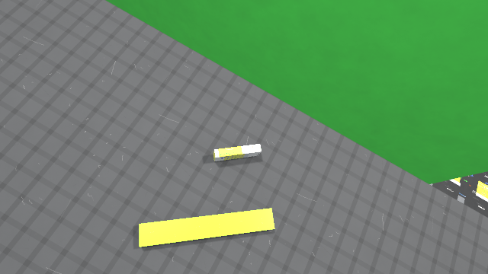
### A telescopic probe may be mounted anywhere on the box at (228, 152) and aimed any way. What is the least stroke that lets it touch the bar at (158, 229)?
~7cm.

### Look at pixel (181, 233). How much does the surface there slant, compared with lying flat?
~0°.

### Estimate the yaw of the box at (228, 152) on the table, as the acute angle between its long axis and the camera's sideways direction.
~10°.

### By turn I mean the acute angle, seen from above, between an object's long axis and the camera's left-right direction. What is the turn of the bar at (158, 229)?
~7°.

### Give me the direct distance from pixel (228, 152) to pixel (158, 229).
~12cm.

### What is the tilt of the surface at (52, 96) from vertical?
~90°.

